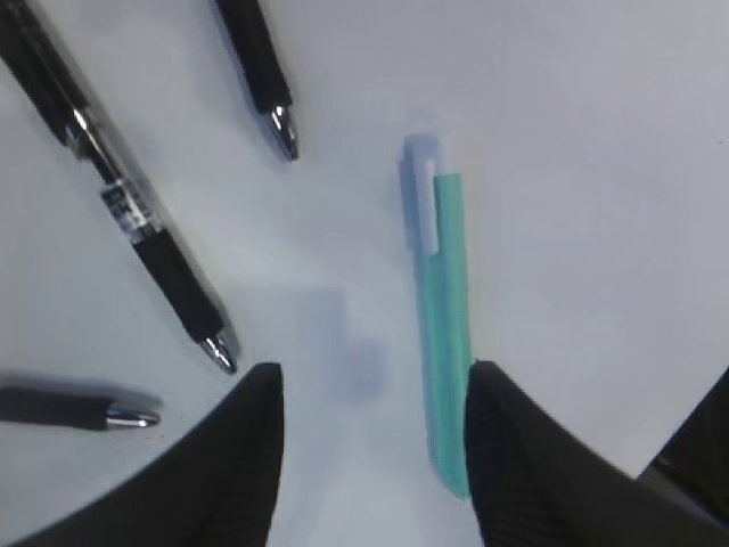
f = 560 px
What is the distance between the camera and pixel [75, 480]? Approximately 21cm.
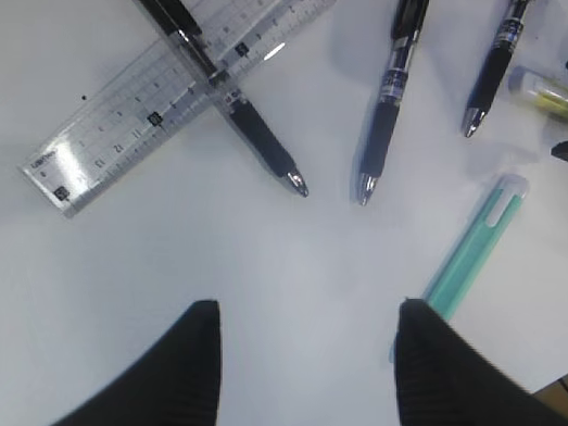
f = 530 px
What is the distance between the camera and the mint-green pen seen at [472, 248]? Approximately 30cm.
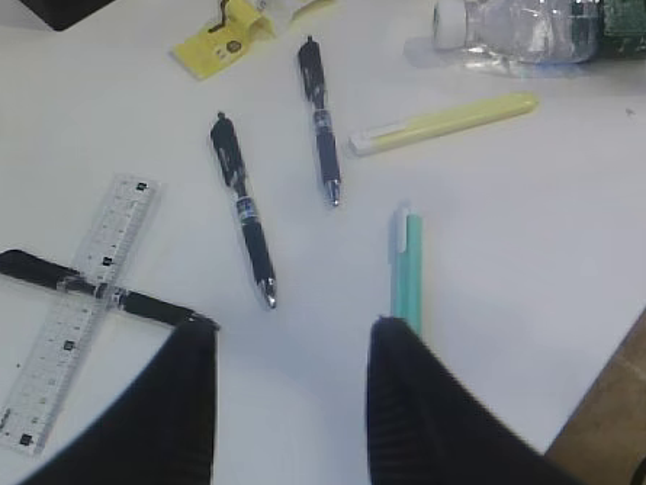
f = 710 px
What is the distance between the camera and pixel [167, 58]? Approximately 50cm.
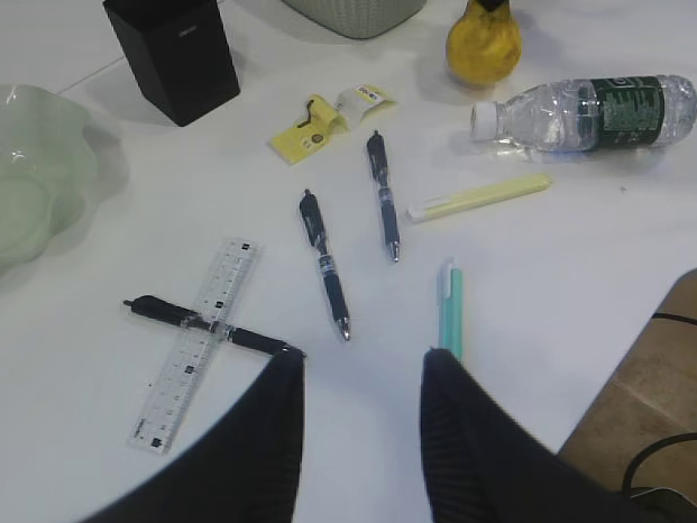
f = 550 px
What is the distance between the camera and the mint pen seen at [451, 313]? Approximately 39cm.
